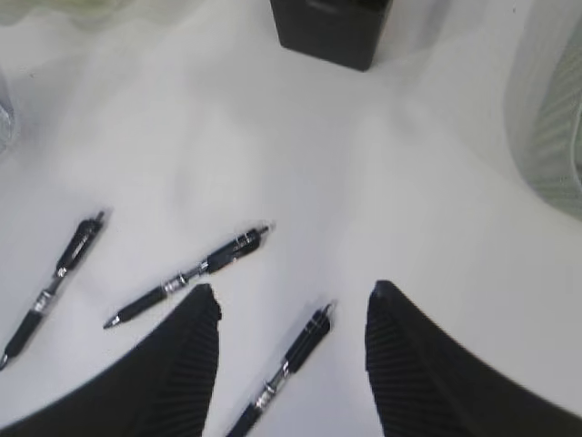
- distance, fingertips to the black pen near (318, 327) (mm): 217
- forward gap from the fingertips along the gripper's axis to the pen barrel near (31, 322) (mm): 183
- hand-cam up/down offset from the gripper's centerline to the pen barrel near (31, 322) (mm; use signs: + is down): 155
- gripper lateral delta to the pen barrel near (31, 322) (mm; count right as positive): -195
